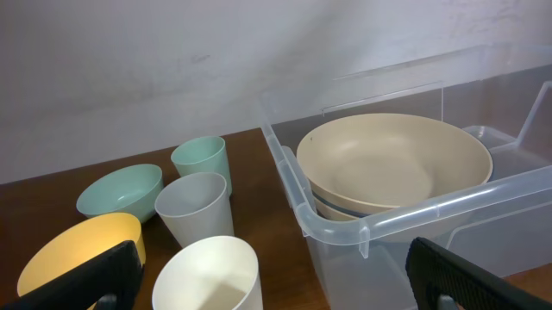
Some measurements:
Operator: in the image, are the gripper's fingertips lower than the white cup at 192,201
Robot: Yes.
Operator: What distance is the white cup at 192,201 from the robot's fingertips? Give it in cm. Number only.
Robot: 25.7
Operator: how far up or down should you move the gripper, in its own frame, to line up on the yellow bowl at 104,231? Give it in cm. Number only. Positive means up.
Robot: -16.1
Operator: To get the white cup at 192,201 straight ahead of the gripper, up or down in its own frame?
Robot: down
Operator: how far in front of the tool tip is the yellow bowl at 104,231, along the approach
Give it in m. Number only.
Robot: 0.193
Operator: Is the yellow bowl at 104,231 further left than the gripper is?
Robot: Yes.
